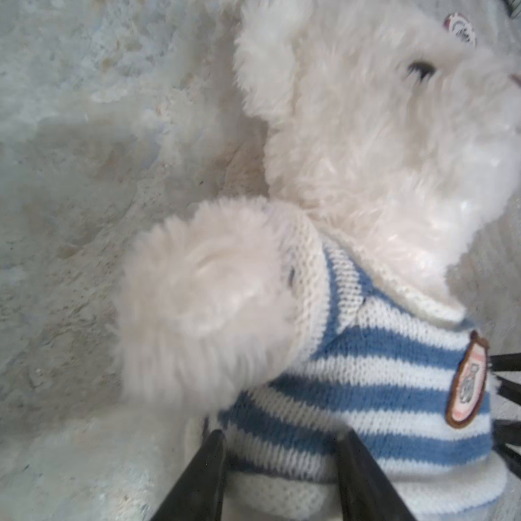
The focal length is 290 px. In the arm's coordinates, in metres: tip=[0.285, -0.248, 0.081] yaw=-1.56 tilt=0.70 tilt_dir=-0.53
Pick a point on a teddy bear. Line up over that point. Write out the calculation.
Teddy bear: at (322, 265)
Spot straight below the gripper: (277, 446)
Error right in the picture ≈ 0.007 m
Error up in the picture ≈ 0.052 m
Picture right, in the arm's axes = (cos(yaw), sin(yaw)) = (cos(-1.56), sin(-1.56)) = (0.011, -1.000)
Picture up, in the arm's axes = (-sin(yaw), cos(yaw)) = (1.000, 0.011)
Move = error right × picture right + error up × picture up = 0.007 × (0.011, -1.000) + 0.052 × (1.000, 0.011) = (0.052, -0.006) m
New position = tip + move = (0.285, -0.248) + (0.052, -0.006) = (0.337, -0.254) m
Length of the move = √(0.052² + (-0.006)²) = 0.052 m
Lined up before moving (within 0.02 m)? 0.052 ≥ 0.02, so no
